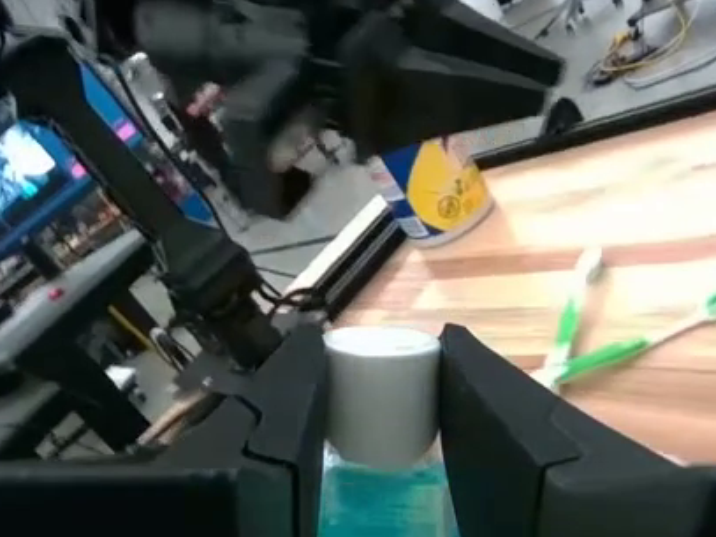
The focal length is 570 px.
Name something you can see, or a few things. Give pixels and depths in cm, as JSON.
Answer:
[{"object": "teal tube", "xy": [379, 444], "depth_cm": 9.6}]

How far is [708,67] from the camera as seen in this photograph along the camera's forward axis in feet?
9.057

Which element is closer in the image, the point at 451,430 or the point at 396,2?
the point at 451,430

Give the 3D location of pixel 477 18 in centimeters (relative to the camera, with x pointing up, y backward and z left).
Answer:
(10.8, -24.5, -5.1)

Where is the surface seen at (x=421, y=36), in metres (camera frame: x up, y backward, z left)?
(0.103, -0.251, -0.028)

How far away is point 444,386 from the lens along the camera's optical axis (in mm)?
94

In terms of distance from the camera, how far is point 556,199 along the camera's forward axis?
585 mm

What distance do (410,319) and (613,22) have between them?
4.429m

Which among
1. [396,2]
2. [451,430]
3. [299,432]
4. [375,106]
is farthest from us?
[396,2]

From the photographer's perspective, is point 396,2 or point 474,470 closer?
point 474,470

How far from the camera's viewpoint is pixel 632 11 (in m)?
4.065

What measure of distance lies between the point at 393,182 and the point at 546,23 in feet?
17.506

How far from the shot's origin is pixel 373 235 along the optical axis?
2.474 feet

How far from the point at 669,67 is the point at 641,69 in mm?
216

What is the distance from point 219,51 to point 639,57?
3.698 meters

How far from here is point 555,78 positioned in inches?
9.14

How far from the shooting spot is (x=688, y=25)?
3.333 meters

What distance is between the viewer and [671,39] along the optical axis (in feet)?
10.860
